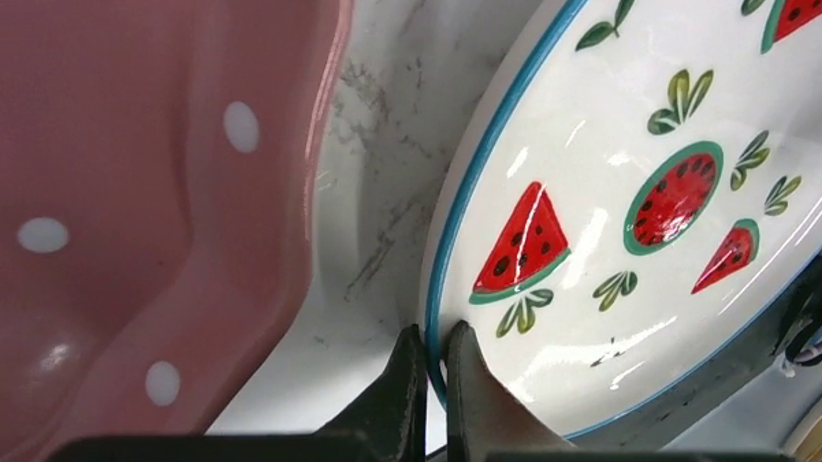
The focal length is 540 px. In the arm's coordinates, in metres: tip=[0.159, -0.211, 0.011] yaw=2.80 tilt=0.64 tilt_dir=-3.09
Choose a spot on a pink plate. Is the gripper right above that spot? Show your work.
Pink plate: at (168, 70)
Going straight down, the gripper lands at: (439, 340)
Gap right in the image: about -0.049 m
Gap up in the image: about 0.083 m
Image right, in the arm's axes = (cos(yaw), sin(yaw)) = (cos(2.80), sin(2.80)) = (-0.942, 0.335)
Image up, in the arm's axes = (-sin(yaw), cos(yaw)) = (-0.335, -0.942)
Move = gap right * image right + gap up * image up = -0.049 * (-0.942, 0.335) + 0.083 * (-0.335, -0.942) = (0.018, -0.095) m
Target = tip + move = (0.159, -0.211) + (0.018, -0.095) = (0.177, -0.306) m
Length of the move = sqrt(0.018^2 + (-0.095)^2) = 0.097 m
Lined up (within 0.02 m)? 0.097 >= 0.02, so no
